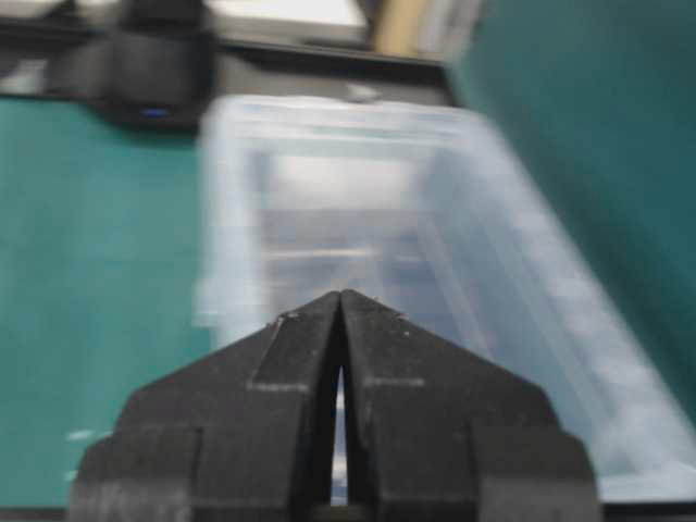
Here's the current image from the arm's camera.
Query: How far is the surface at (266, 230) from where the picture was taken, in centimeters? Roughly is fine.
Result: Approx. 45 centimeters.
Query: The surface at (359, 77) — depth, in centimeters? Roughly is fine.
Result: Approx. 89 centimeters.
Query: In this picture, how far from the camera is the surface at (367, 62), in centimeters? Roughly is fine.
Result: Approx. 89 centimeters.
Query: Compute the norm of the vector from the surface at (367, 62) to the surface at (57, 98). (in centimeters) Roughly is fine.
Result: Approx. 37 centimeters.
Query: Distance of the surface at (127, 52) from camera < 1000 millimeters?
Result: Yes.
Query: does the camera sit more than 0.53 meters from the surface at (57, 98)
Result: Yes.
